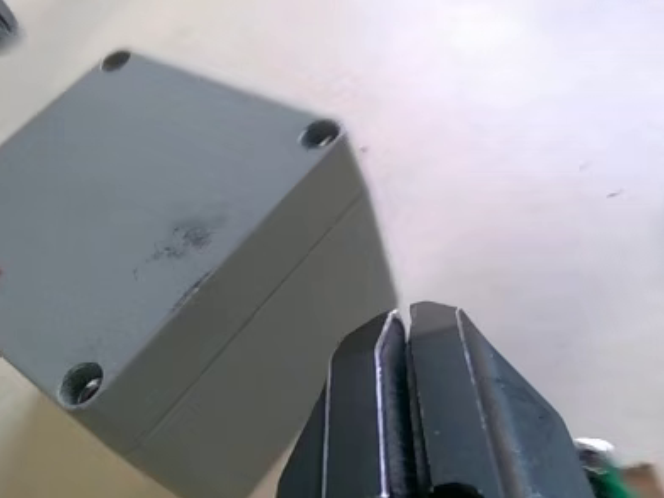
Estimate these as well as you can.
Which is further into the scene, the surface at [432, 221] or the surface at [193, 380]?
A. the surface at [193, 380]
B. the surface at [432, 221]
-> B.
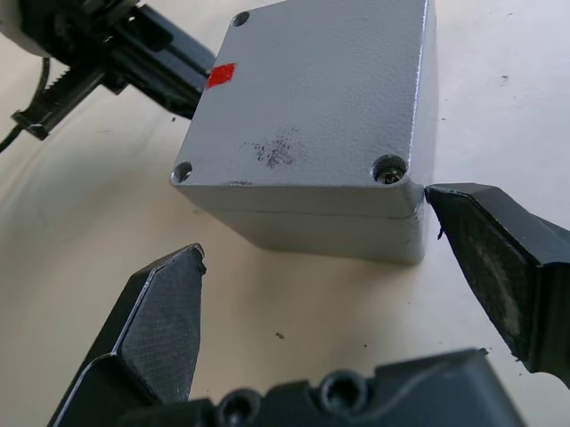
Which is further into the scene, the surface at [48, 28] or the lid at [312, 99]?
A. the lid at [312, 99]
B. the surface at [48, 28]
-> B.
